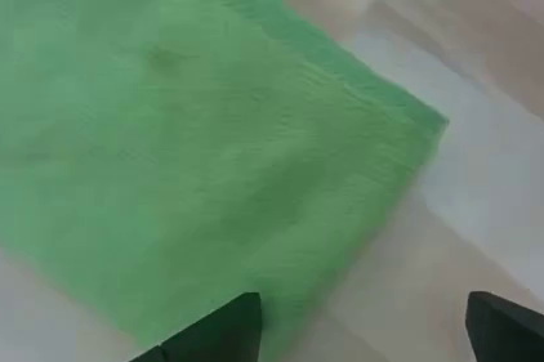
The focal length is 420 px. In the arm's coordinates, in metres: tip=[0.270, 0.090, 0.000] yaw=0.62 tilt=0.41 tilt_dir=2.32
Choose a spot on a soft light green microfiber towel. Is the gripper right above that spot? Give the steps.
Soft light green microfiber towel: at (161, 141)
Going straight down, the gripper lands at: (364, 297)
Error right in the image ≈ -0.063 m
Error up in the image ≈ 0.049 m
Image right, in the arm's axes = (cos(yaw), sin(yaw)) = (cos(0.62), sin(0.62)) = (0.814, 0.581)
Image up, in the arm's axes = (-sin(yaw), cos(yaw)) = (-0.581, 0.814)
Move = error right × image right + error up × image up = -0.063 × (0.814, 0.581) + 0.049 × (-0.581, 0.814) = (-0.080, 0.003) m
New position = tip + move = (0.270, 0.090) + (-0.080, 0.003) = (0.190, 0.093) m
Length of the move = √((-0.080)² + 0.003²) = 0.080 m
Lined up (within 0.02 m)? 0.080 ≥ 0.02, so no
